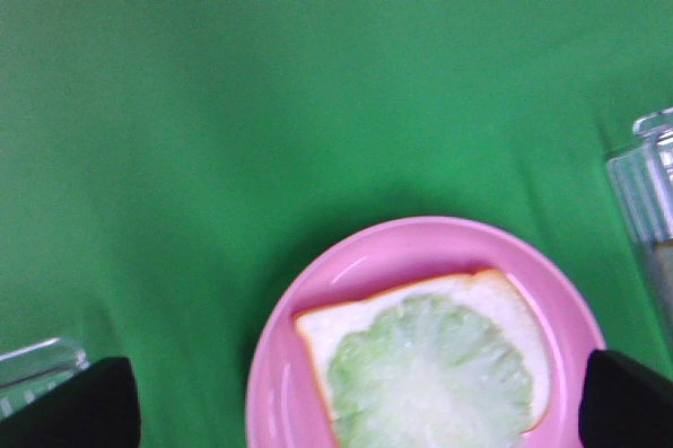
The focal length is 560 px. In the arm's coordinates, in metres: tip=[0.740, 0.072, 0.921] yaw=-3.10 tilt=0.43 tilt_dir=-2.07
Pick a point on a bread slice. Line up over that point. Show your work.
Bread slice: at (486, 292)
Going straight down, the gripper lands at: (278, 309)
Gap right in the picture ≈ 0.118 m
Gap up in the picture ≈ 0.007 m
Picture right, in the arm's axes = (cos(yaw), sin(yaw)) = (cos(-3.10), sin(-3.10)) = (-0.999, -0.042)
Picture up, in the arm's axes = (-sin(yaw), cos(yaw)) = (0.042, -0.999)
Move = gap right * picture right + gap up * picture up = 0.118 * (-0.999, -0.042) + 0.007 * (0.042, -0.999) = (-0.118, -0.012) m
Goal = tip + move = (0.740, 0.072) + (-0.118, -0.012) = (0.622, 0.060) m
Length of the move = sqrt((-0.118)^2 + (-0.012)^2) = 0.119 m
Lined up before the move (within 0.02 m)? 0.119 >= 0.02, so no
